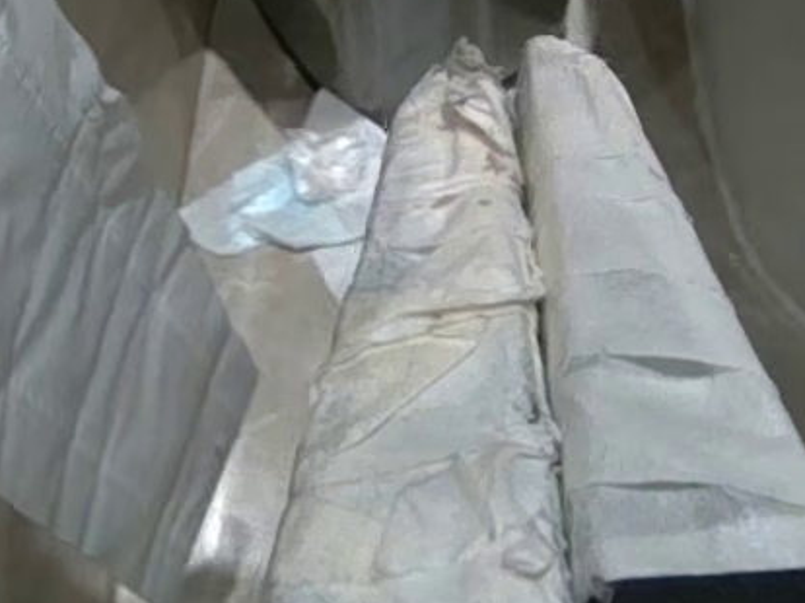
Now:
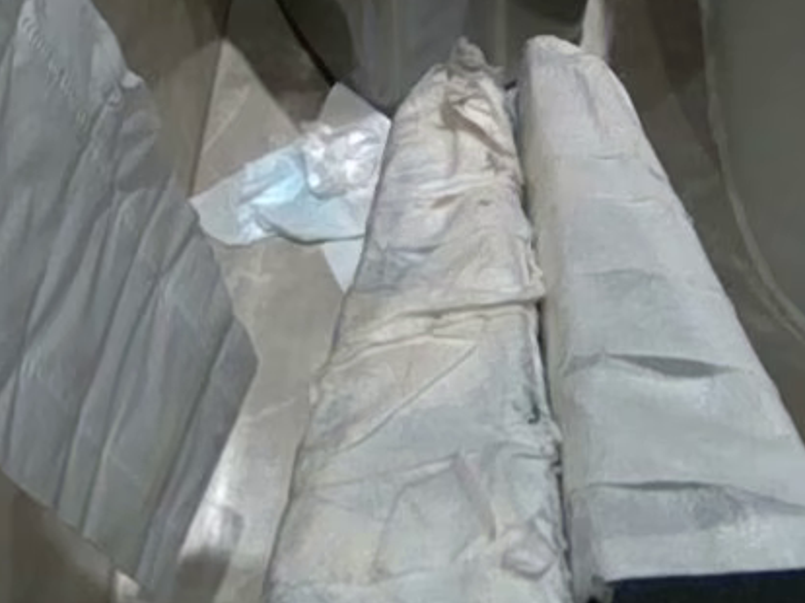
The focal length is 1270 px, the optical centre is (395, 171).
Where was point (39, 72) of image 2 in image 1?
[14, 90]
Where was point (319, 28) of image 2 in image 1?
[302, 35]
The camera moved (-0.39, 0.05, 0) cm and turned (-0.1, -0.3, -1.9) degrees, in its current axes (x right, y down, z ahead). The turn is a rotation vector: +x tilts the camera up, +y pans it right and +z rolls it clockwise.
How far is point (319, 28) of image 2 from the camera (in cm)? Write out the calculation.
Same point in image 1: (302, 35)
Lens distortion: small
With the camera's turn undone = (302, 35) rotated by (0.1, 0.3, 1.9) degrees = (313, 30)
Parallax in x = 313 − 319 = -6 px, too small to triangulate
Depth ≈ 78.6 cm
